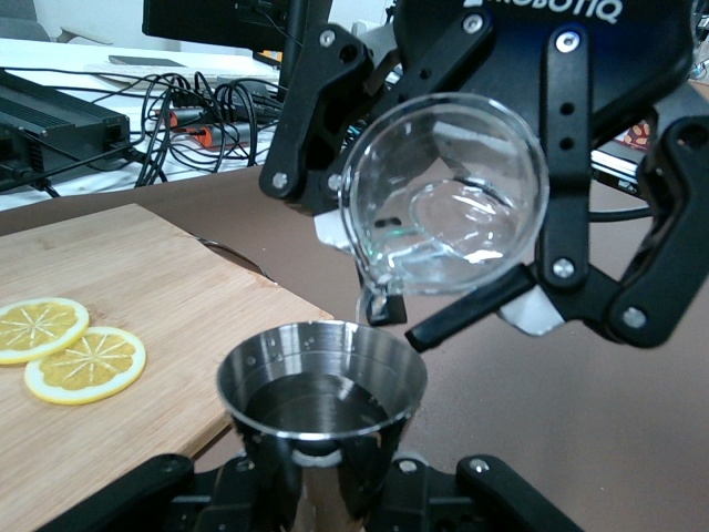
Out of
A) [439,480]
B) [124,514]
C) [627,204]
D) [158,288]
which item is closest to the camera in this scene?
[124,514]

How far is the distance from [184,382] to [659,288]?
24.3cm

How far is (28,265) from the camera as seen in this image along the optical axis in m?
0.310

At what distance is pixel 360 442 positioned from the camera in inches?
3.28

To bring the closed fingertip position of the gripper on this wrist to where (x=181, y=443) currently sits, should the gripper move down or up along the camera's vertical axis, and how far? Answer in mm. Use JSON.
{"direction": "down", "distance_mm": 30}

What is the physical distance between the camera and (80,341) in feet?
0.852

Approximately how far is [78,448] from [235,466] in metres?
0.151

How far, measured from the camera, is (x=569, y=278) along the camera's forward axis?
122 millimetres

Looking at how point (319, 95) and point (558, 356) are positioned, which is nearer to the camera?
point (319, 95)

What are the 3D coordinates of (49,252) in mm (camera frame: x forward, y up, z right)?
(328, 14, -239)

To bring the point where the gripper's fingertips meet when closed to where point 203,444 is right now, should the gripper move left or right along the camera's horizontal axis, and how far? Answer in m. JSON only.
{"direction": "left", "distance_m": 0.077}

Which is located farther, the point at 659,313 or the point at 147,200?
the point at 147,200

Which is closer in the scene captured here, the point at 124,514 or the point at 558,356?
the point at 124,514

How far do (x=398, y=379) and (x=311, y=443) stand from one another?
0.034 m

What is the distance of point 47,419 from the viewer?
218mm

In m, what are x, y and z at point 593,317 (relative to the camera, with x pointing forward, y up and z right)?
(0.124, -0.014, 0.068)

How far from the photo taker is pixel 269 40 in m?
0.919

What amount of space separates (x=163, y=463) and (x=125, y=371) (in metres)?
0.177

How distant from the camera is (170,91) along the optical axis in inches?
26.23

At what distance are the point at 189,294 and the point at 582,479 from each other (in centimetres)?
31.2

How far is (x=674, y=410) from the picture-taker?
38.4 centimetres

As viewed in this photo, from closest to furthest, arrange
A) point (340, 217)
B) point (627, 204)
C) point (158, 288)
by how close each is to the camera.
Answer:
point (340, 217), point (158, 288), point (627, 204)

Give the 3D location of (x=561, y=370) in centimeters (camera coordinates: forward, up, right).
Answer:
(39.2, -9.2, 18.6)

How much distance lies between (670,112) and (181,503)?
0.166 meters

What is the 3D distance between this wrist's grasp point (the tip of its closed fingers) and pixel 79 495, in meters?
0.126

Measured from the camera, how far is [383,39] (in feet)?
0.494

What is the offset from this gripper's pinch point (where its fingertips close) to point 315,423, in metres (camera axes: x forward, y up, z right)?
(-0.051, 0.022, -0.001)
